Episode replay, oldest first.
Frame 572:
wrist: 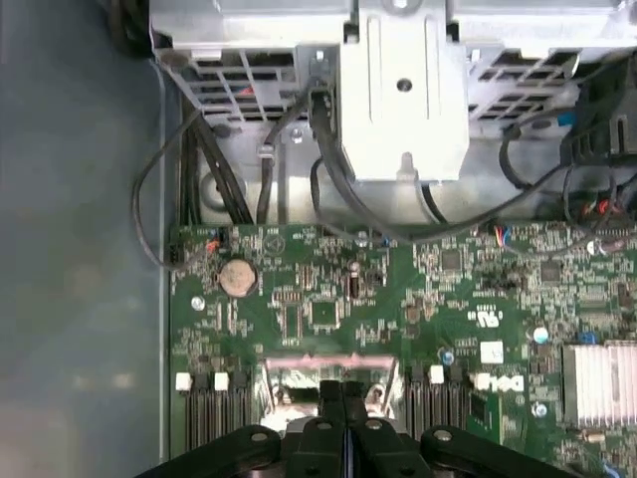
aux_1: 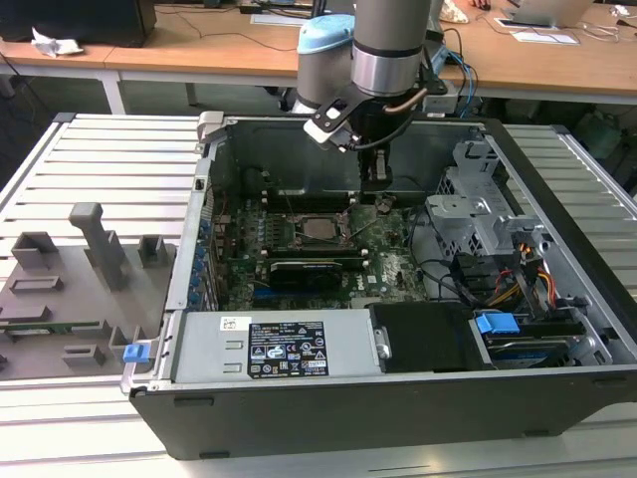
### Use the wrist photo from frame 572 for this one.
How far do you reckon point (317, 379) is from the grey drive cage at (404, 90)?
158 millimeters

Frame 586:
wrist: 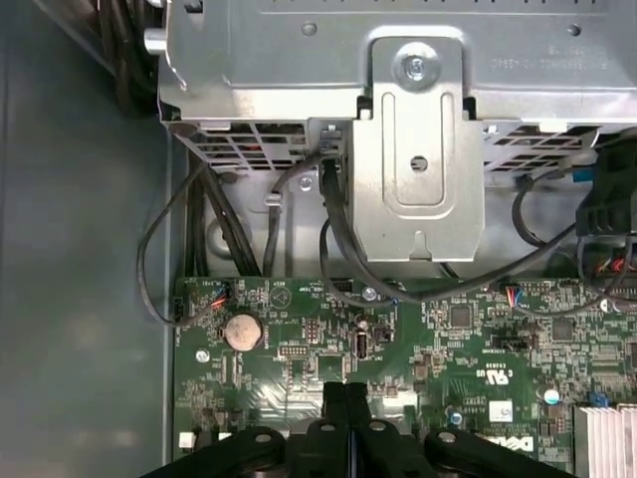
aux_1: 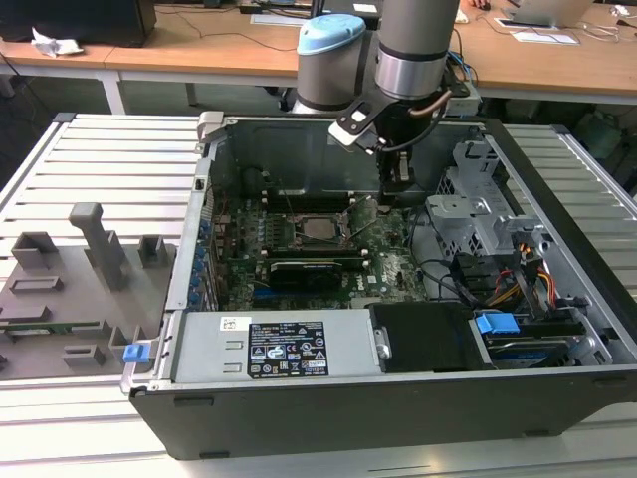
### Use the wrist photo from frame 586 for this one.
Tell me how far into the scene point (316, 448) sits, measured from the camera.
93 millimeters

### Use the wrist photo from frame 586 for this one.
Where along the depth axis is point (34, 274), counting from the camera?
110 millimeters

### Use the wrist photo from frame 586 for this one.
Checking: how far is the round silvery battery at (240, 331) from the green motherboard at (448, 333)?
116 millimeters

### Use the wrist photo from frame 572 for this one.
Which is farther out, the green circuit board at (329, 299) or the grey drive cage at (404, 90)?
The green circuit board

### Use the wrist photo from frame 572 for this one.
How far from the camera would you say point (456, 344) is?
226 millimeters

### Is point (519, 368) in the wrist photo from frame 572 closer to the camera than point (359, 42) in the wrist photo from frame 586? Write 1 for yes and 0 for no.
0

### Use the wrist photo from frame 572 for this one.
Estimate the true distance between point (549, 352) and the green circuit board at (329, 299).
128 millimeters

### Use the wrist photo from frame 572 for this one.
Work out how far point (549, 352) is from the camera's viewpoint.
222 millimeters

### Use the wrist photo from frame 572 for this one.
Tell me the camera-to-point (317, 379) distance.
224 millimeters

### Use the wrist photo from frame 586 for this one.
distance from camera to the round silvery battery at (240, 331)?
217 millimeters

